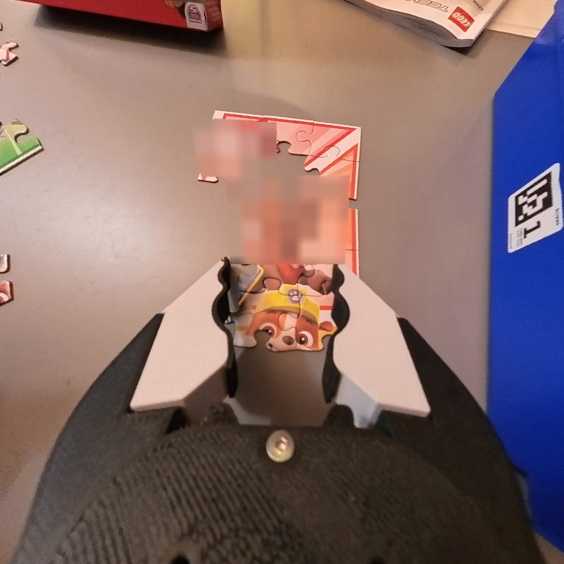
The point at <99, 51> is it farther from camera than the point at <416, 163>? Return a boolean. true
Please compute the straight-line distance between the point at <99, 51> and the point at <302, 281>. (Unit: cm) 27.3 cm
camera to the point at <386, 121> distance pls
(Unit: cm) 19.1 cm
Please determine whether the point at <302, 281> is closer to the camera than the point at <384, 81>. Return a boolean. true
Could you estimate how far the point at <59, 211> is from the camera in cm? 16.7 cm
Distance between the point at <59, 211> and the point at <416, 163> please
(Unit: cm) 26.2 cm
